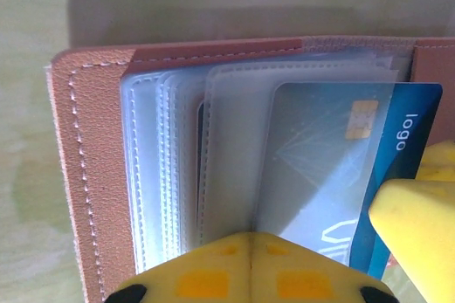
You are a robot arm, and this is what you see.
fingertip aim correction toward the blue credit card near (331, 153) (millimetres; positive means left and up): [-22, +19]
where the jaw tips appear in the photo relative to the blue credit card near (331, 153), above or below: below
